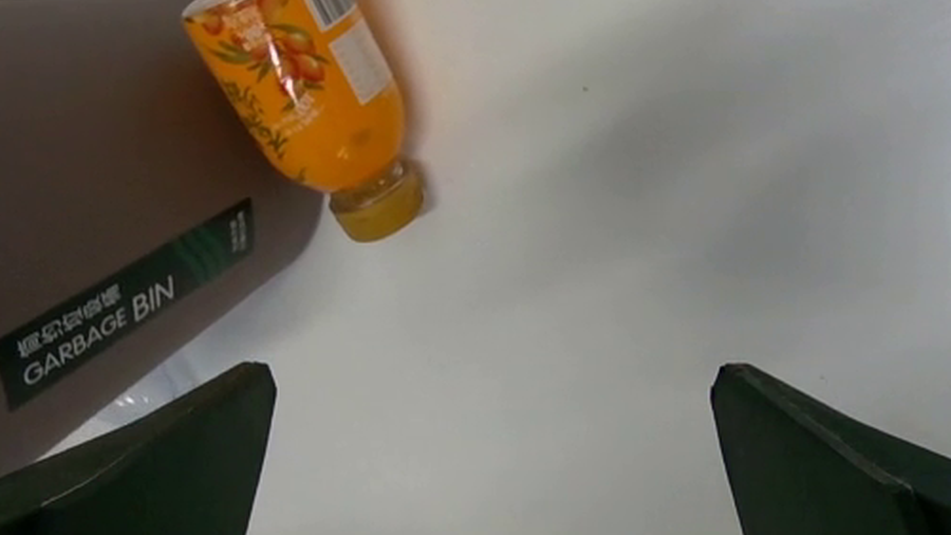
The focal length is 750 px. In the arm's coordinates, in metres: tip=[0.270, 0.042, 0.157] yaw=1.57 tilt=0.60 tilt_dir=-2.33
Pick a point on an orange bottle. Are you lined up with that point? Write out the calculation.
Orange bottle: pixel (283, 38)
Spot straight below the gripper: (693, 142)
Gap right in the picture ≈ -0.137 m
Gap up in the picture ≈ 0.040 m
Picture right, in the arm's axes = (cos(yaw), sin(yaw)) = (cos(1.57), sin(1.57)) = (0.001, 1.000)
Picture up, in the arm's axes = (-sin(yaw), cos(yaw)) = (-1.000, 0.001)
Move = gap right × picture right + gap up × picture up = -0.137 × (0.001, 1.000) + 0.040 × (-1.000, 0.001) = (-0.040, -0.137) m
Goal = tip + move = (0.270, 0.042) + (-0.040, -0.137) = (0.230, -0.095) m
Distance to move = √((-0.040)² + (-0.137)²) = 0.143 m
Lined up (within 0.02 m)? 0.143 ≥ 0.02, so no
